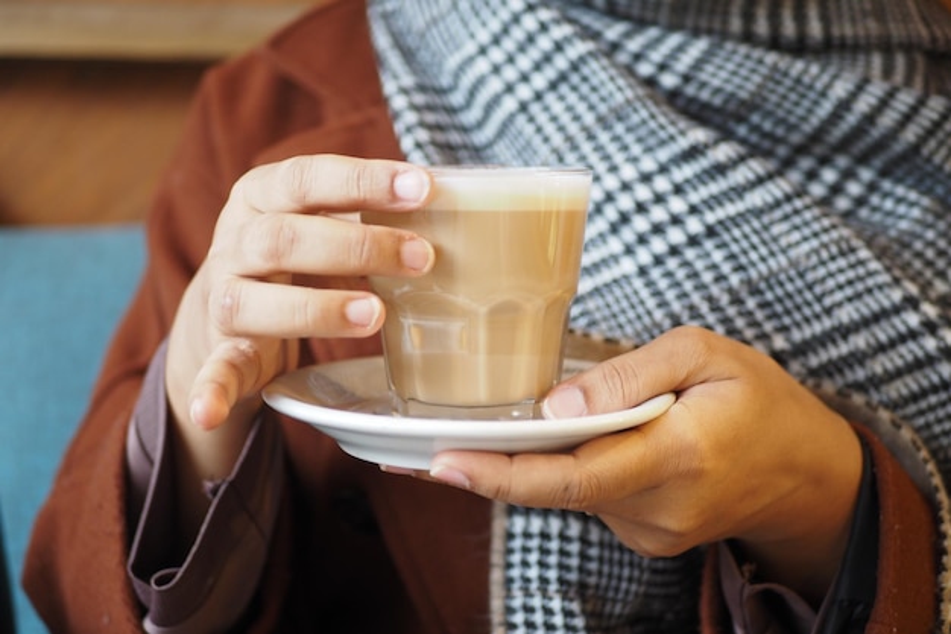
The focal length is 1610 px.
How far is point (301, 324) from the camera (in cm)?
57.5
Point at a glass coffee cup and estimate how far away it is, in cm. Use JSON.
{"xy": [485, 291], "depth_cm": 59.2}
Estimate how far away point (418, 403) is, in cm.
62.4
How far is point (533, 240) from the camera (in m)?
0.59
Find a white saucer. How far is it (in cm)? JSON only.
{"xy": [421, 440], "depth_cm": 54.3}
